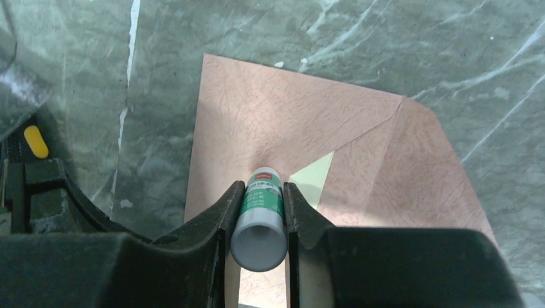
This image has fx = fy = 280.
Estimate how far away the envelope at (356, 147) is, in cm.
16.4
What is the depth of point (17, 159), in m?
0.149
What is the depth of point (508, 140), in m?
0.158
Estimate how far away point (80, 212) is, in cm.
11.7
